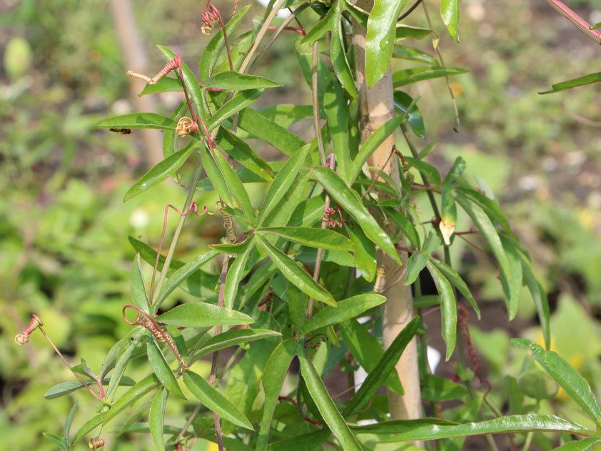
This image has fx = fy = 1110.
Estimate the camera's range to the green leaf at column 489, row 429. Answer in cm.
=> Around 44.7 cm.
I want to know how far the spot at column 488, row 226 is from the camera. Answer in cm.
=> Around 52.6 cm.
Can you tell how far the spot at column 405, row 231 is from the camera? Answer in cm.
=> Around 49.7 cm.
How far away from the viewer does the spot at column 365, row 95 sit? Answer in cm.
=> Around 49.3 cm.
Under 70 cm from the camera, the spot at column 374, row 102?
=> Yes.
